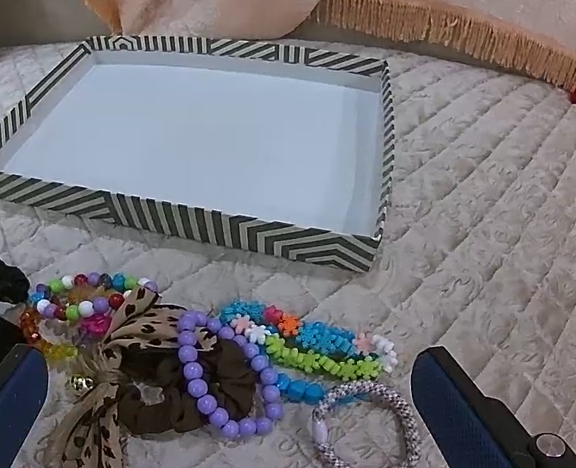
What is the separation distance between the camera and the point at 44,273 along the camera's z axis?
0.883 feet

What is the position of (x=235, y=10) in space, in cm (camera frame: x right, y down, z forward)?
(-5.4, -25.8, 45.7)

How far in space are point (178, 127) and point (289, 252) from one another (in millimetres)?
168

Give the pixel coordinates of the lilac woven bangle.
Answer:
[361, 434]

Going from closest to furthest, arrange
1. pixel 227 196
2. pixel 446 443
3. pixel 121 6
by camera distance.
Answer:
pixel 446 443, pixel 227 196, pixel 121 6

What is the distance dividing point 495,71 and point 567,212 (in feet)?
0.807

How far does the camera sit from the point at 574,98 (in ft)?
1.593

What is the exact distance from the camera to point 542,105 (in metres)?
0.447

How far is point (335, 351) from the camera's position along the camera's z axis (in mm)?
233

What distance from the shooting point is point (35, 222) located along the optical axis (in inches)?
11.76

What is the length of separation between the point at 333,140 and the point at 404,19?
20.6 cm

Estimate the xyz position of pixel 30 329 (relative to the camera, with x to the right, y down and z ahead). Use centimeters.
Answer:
(-15.3, 5.9, 22.8)

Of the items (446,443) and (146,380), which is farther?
(146,380)

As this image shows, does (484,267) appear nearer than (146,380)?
No

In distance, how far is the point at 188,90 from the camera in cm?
40.8

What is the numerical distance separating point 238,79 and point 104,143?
0.152 metres

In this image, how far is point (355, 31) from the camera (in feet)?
1.558

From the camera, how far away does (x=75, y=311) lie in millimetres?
225
